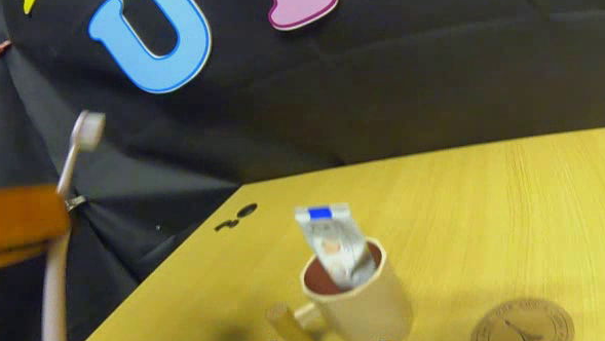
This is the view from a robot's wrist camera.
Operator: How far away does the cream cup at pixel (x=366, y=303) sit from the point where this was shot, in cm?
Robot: 21.7 centimetres.
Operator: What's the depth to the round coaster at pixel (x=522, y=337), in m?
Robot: 0.186 metres.
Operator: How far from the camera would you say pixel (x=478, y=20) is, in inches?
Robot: 14.4 inches.
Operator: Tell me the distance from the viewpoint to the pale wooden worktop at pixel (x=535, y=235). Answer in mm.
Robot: 277 millimetres.
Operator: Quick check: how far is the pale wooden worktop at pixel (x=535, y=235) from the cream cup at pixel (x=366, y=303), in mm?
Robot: 210 millimetres.
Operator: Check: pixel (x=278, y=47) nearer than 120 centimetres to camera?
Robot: Yes.
